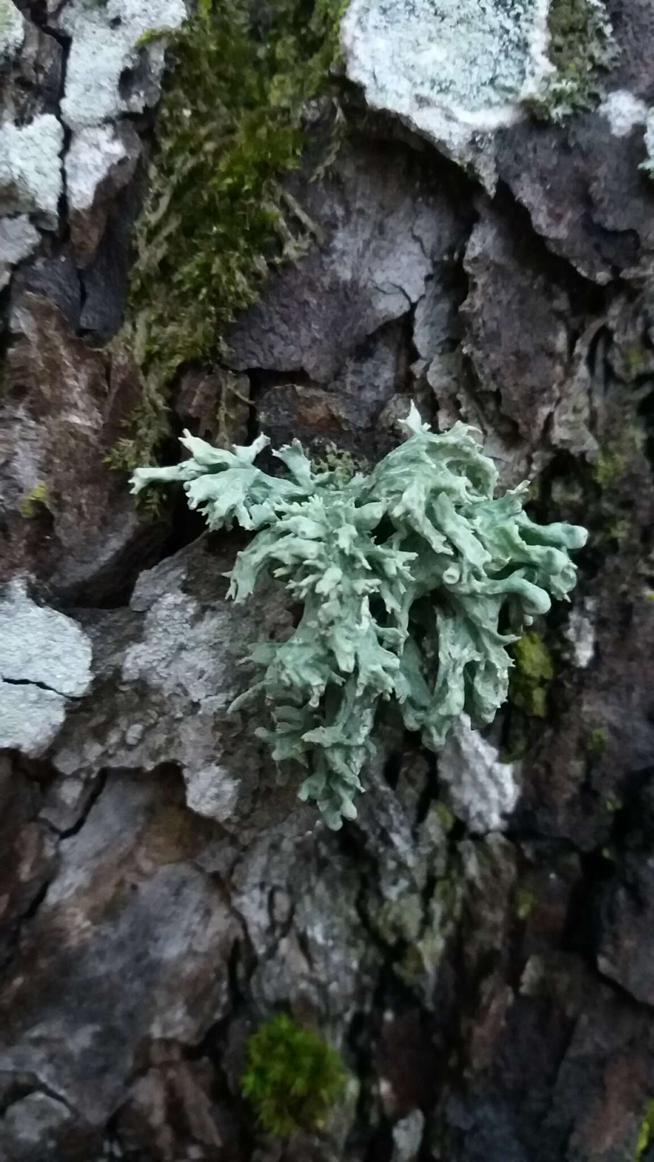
| the moss clump at <291, 1076> est. width | 1.3 cm |
| camera range to the moss clump at <291, 1076> | 11.4 cm |
